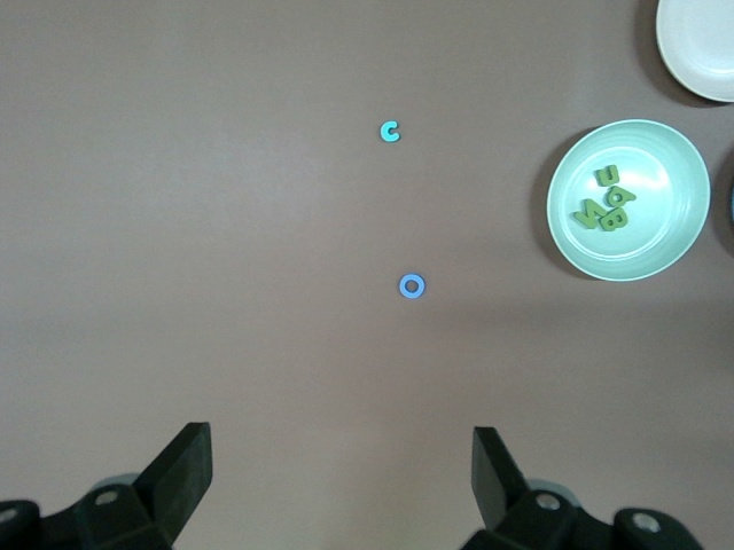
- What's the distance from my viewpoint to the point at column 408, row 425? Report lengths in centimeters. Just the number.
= 63.4
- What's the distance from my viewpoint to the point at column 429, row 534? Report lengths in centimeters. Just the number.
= 66.3
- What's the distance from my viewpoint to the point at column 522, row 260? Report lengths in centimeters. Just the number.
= 58.9
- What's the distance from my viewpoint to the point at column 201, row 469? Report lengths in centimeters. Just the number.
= 14.3
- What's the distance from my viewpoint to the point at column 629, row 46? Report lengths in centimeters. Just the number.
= 53.9
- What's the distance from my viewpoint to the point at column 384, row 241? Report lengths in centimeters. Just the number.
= 59.2
